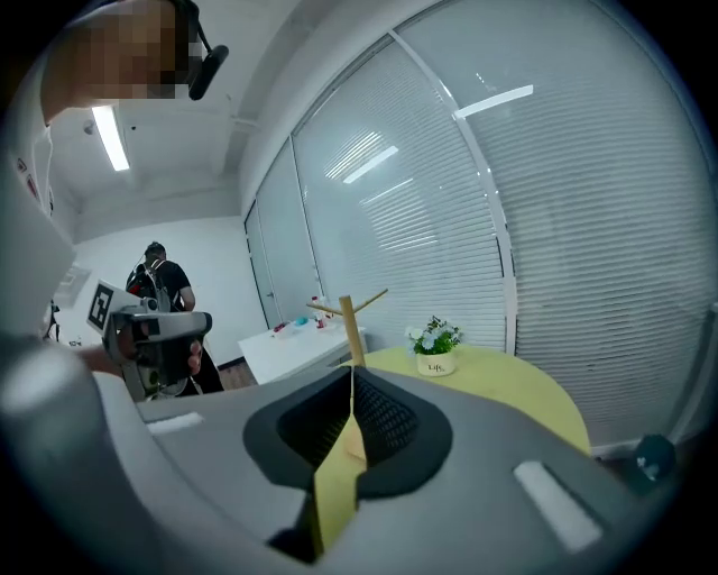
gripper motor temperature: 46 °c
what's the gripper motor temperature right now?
it's reading 46 °c.
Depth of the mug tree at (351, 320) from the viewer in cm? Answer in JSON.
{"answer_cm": 28.5}
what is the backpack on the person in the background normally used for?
it's used for carrying things on your back.
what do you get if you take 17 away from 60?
43
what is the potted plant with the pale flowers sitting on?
the yellow table
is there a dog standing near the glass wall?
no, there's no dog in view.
